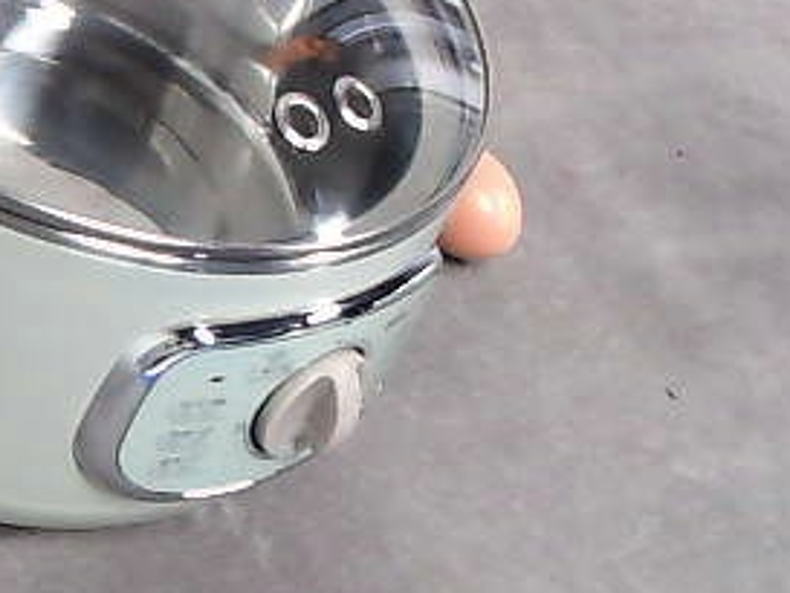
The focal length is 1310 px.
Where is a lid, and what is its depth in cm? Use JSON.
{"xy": [316, 111], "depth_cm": 44.8}
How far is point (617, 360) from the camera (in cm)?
58.1
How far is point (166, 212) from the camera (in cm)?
48.4
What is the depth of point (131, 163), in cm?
49.1
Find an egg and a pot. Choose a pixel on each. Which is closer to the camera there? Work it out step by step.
Egg: at (484, 227), depth ≈ 56.7 cm
Pot: at (47, 154), depth ≈ 49.6 cm
Comparison: 49.6 < 56.7
Answer: pot
